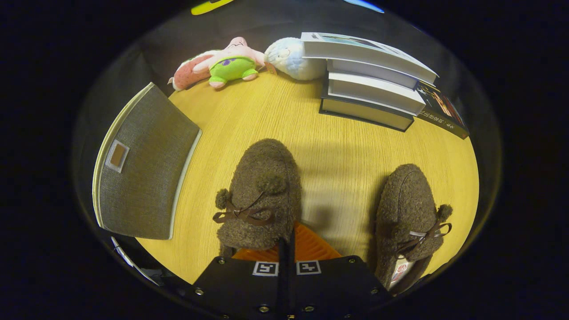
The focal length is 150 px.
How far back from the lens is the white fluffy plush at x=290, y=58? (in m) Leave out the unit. 0.226
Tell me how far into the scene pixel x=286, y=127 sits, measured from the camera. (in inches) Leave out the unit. 9.4
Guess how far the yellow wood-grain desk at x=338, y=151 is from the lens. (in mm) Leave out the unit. 209
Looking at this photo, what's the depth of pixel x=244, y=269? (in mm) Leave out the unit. 58
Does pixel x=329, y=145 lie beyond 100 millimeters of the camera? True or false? true
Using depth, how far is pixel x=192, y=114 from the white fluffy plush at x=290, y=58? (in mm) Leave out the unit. 295
